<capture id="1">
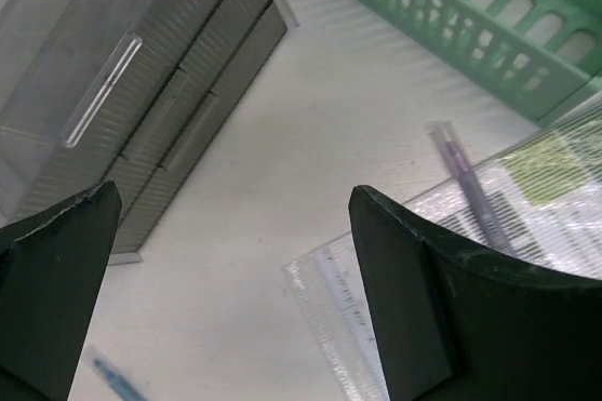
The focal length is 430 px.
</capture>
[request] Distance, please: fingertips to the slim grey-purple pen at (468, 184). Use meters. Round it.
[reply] 0.22
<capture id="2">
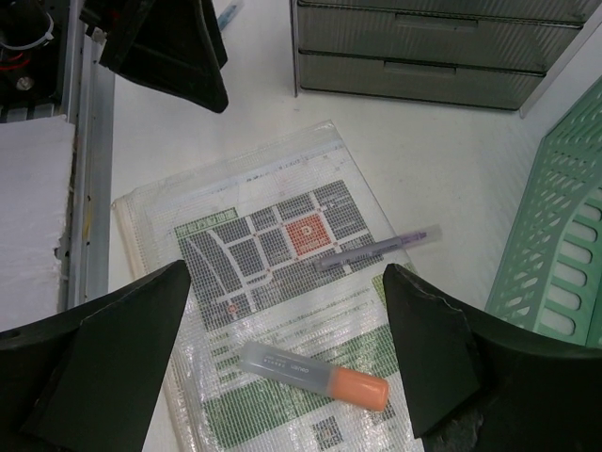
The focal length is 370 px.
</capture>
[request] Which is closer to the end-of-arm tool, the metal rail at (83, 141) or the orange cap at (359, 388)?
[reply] orange cap
